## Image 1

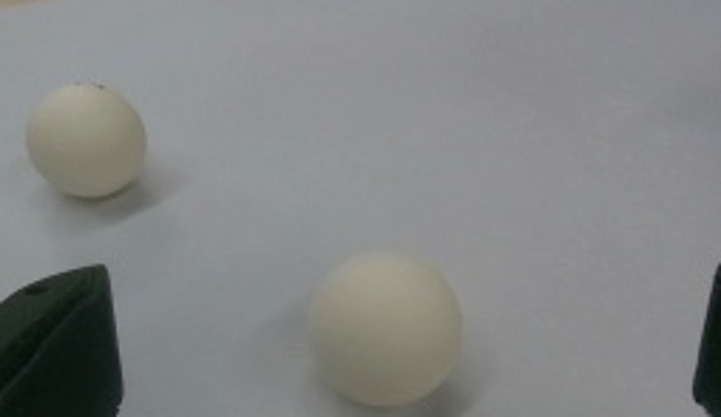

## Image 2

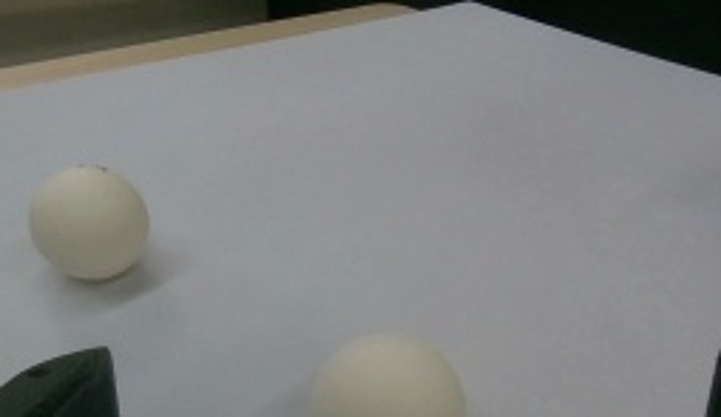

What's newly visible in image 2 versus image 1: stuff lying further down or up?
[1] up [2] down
1
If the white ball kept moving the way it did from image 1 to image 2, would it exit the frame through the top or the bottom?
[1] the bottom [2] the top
1
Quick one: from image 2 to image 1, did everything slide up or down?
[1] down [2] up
2
